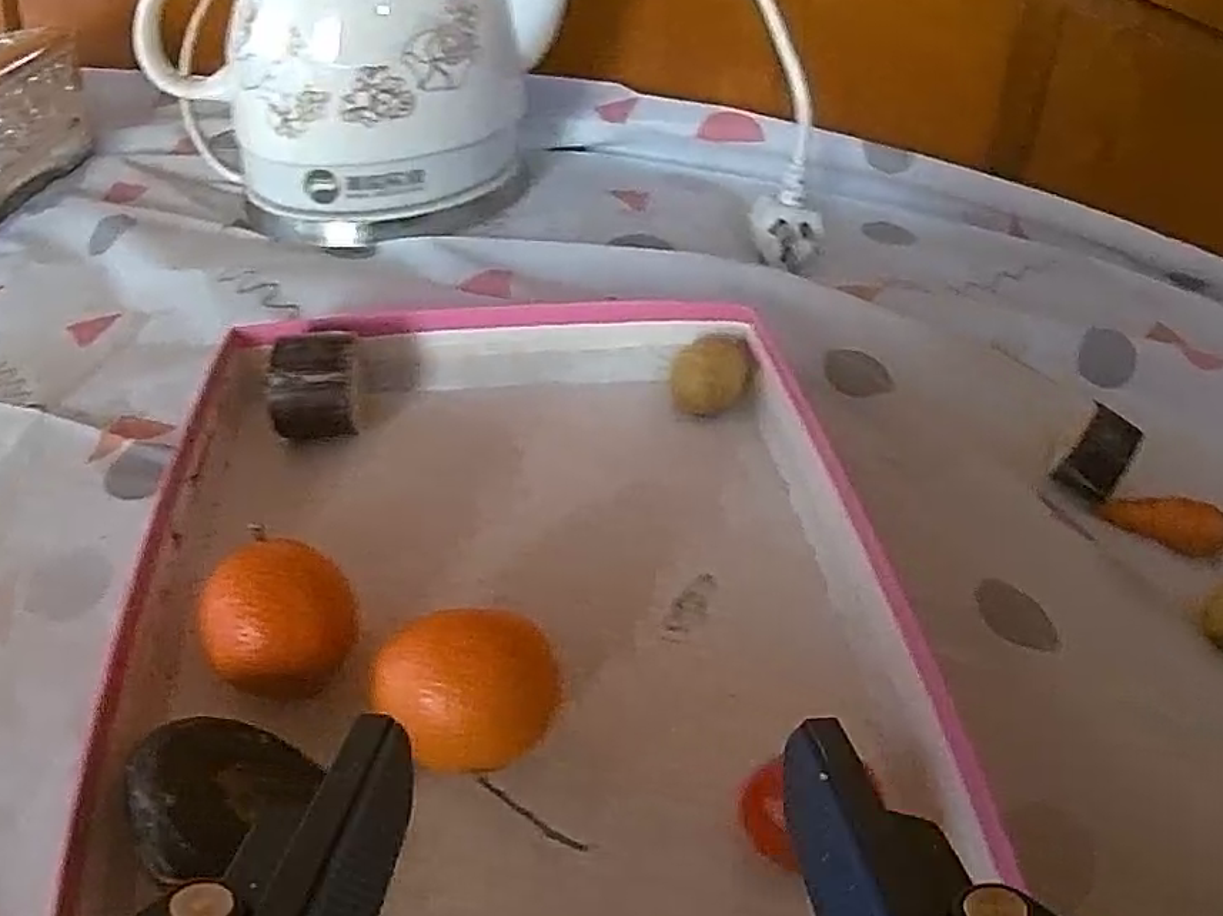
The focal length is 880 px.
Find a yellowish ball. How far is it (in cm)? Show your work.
Position in the image: (712, 375)
Opposite edges: (670, 389), (754, 361)
Size in the image = √((754 − 670)² + (389 − 361)²) = 89 px
Real size ≈ 3.0 cm
Distance from the camera = focal length × real size ÷ size in the image = 880 × 3.0 ÷ 89 = 29.7 cm
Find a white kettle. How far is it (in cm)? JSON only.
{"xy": [374, 80], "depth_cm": 34.0}
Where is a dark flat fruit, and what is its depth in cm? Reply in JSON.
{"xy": [210, 794], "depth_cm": 15.5}
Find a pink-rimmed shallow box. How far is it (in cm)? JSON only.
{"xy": [874, 572], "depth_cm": 21.6}
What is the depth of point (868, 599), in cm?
22.1
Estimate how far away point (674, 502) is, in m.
0.266
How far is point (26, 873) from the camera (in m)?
0.163
